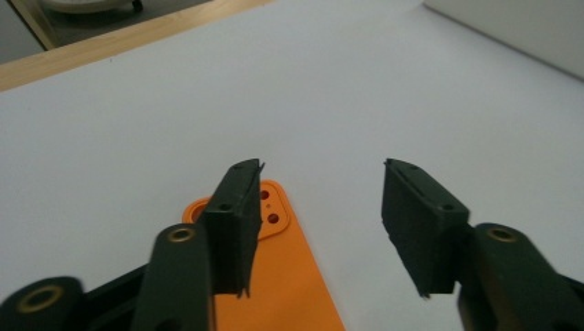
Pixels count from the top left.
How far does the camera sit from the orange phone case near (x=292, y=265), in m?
Looks like 0.191 meters.
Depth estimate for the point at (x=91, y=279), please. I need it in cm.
That's 19.4 centimeters.
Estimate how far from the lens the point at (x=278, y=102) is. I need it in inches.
Roughly 11.6 inches.
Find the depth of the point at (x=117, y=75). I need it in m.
Estimated at 0.321 meters.
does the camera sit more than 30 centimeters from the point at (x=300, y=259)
no
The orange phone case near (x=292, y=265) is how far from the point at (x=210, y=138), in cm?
About 13.8 centimeters, straight-line.
